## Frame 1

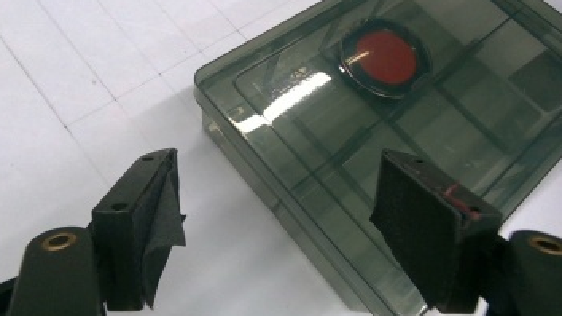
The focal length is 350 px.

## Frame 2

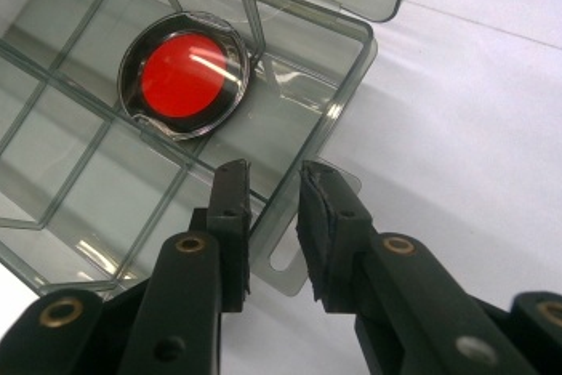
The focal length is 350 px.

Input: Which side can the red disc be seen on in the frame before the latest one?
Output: right
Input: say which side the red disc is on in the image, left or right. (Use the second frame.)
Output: left
